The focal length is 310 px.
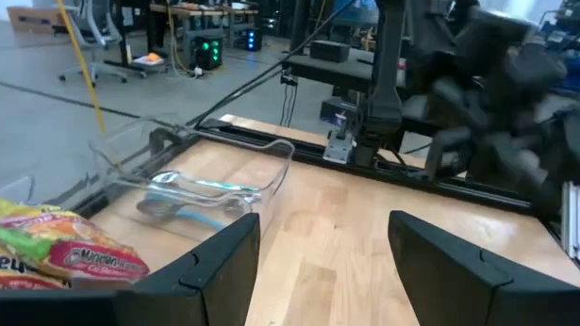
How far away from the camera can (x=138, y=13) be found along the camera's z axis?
13.459 ft

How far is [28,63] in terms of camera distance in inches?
148.30

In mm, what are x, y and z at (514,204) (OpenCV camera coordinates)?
(450, 84, 599)

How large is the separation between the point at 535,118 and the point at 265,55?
5903 mm

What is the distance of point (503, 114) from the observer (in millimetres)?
307

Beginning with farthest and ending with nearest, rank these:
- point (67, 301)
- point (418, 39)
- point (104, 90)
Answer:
point (104, 90) → point (418, 39) → point (67, 301)

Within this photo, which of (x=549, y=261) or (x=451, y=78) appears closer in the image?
(x=451, y=78)

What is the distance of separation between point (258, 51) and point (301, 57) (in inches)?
205.88

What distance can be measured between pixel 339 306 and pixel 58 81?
13.472 ft

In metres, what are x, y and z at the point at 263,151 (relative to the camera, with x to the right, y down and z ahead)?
(-0.058, -0.026, 0.675)

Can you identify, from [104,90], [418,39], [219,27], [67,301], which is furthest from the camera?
[219,27]

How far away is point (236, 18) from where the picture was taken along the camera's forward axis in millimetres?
5545

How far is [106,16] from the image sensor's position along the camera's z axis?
3.38 m

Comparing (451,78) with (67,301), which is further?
(451,78)

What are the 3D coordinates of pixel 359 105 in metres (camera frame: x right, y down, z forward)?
(0.139, -0.113, 0.609)

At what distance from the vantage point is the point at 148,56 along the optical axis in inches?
162.69

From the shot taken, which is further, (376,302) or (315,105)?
(315,105)

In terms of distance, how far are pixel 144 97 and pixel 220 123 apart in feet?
9.79

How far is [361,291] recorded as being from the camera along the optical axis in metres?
0.38

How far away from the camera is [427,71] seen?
0.40 meters

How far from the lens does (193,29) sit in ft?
14.74

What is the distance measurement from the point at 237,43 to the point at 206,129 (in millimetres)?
5497

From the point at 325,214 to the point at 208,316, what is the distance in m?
0.46
